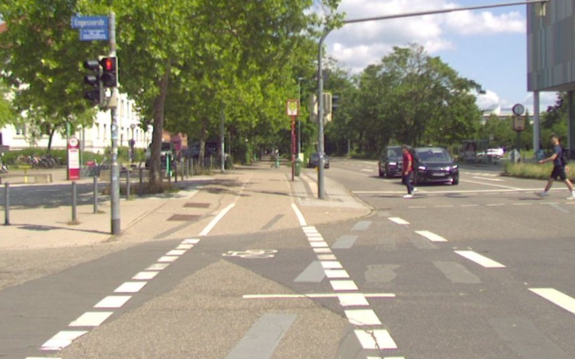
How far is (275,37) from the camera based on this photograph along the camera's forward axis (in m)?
24.6

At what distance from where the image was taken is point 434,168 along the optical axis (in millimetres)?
28875

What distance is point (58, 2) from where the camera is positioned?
1785 cm

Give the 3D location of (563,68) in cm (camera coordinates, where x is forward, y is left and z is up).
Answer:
(7429, -2946, 1163)

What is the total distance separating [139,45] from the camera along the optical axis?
16.9m

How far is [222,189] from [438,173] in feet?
35.8

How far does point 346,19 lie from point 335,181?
8.00 m

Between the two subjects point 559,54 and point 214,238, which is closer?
point 214,238

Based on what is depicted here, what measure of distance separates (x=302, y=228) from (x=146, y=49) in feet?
22.2

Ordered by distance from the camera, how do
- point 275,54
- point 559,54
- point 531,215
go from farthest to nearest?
point 559,54, point 275,54, point 531,215

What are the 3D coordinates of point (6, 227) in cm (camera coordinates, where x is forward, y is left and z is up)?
(1242, 524, -88)

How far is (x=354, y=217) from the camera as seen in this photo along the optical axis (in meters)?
14.9

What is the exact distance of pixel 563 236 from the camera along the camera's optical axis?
431 inches

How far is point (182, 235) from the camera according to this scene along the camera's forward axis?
1158 centimetres

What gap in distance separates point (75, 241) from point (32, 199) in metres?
8.85

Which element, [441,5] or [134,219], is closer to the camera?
[134,219]

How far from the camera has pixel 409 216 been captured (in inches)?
578

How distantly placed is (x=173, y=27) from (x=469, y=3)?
9.40m

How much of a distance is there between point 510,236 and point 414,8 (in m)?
11.8

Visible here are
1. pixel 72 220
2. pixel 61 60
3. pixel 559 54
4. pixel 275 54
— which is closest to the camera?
pixel 72 220

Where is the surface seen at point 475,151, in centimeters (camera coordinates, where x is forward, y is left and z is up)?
(7531, -2034, 296)

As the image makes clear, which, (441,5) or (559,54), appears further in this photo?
(559,54)

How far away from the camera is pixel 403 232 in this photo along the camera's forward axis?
11.5 meters
